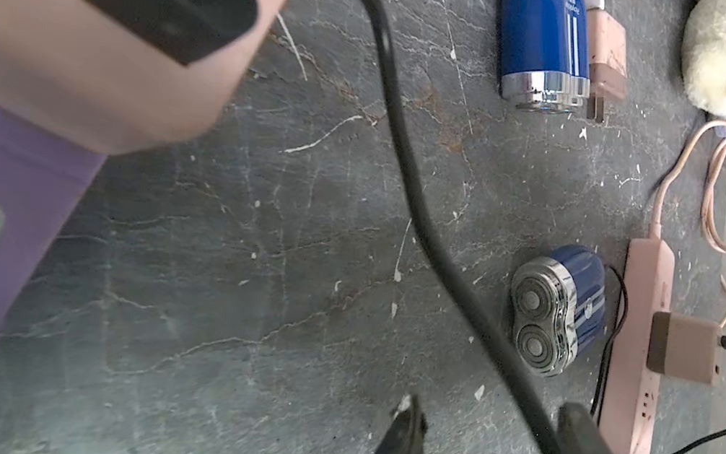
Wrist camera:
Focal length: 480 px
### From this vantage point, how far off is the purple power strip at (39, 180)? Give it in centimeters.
About 10.3 centimeters.

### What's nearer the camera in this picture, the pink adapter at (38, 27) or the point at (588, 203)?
The pink adapter at (38, 27).

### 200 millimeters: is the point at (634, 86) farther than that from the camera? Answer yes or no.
Yes.

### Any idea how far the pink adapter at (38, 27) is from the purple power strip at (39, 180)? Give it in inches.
About 2.0 inches.

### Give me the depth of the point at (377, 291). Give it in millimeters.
About 193 millimeters.

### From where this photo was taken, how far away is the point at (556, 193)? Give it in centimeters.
About 27.6 centimeters.

